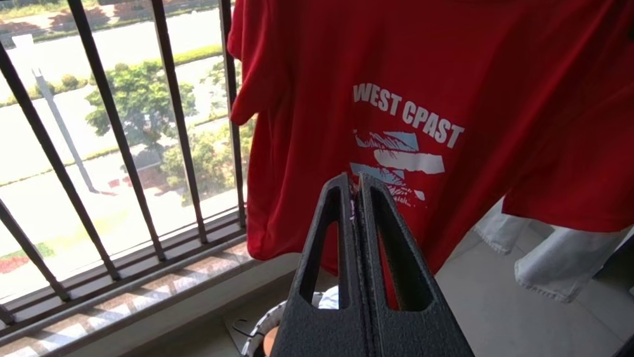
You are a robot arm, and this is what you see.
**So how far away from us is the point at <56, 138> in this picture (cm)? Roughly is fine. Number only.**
70

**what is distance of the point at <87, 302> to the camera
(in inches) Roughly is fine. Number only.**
35

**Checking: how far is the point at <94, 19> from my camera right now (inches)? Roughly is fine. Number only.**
25

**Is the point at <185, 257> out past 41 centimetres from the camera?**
yes

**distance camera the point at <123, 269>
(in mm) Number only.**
937

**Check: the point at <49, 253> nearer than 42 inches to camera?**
yes

